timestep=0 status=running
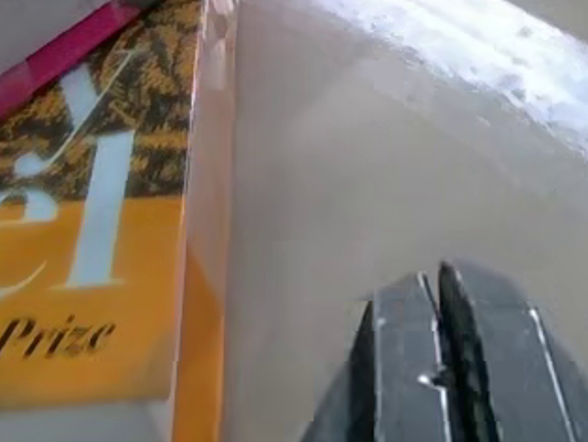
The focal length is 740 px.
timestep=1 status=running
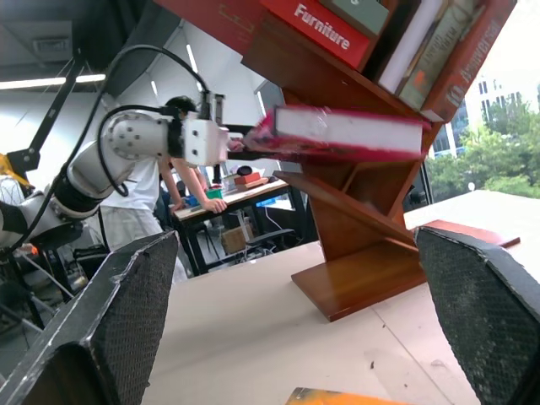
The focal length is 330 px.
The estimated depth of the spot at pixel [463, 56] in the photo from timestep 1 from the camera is 14.1 inches.
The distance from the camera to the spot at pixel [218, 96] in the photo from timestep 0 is 6.7 inches.
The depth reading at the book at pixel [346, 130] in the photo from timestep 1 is 12.2 inches.
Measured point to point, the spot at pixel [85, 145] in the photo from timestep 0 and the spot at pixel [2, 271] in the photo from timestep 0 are 1.2 inches apart.
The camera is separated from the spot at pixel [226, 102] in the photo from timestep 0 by 7.0 inches.
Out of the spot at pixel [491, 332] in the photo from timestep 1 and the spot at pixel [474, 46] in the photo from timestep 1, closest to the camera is the spot at pixel [491, 332] in the photo from timestep 1.
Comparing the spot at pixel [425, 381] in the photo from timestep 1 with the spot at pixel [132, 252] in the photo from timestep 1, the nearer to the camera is the spot at pixel [132, 252] in the photo from timestep 1.
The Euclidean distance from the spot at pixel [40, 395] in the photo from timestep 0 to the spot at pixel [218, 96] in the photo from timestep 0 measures 3.4 inches.
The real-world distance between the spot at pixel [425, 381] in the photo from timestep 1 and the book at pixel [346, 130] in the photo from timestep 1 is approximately 8.9 inches.
